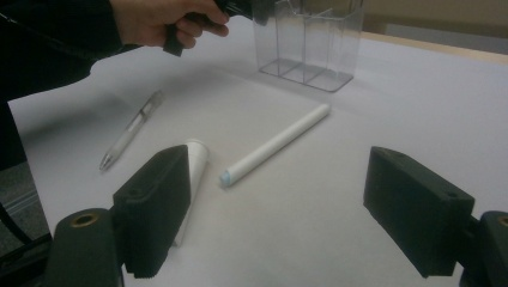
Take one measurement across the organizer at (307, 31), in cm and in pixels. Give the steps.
True span ≈ 13.2 cm
Edges: (256, 46), (357, 46)
Apparent span = 357 - 256 = 101 px
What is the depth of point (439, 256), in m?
0.071
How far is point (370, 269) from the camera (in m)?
0.156
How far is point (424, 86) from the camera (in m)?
0.313
